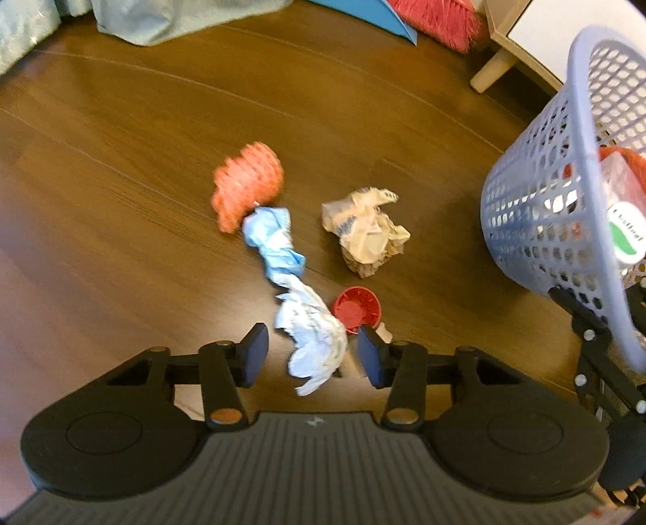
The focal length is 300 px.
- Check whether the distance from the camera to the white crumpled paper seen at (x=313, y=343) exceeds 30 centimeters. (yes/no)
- No.
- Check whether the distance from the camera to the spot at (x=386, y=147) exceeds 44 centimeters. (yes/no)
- No.
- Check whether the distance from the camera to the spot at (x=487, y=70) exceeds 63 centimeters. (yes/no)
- No.
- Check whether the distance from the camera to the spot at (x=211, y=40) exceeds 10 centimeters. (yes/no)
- Yes.
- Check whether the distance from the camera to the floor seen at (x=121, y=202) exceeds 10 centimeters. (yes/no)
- Yes.
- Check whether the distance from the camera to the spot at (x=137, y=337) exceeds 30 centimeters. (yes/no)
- No.
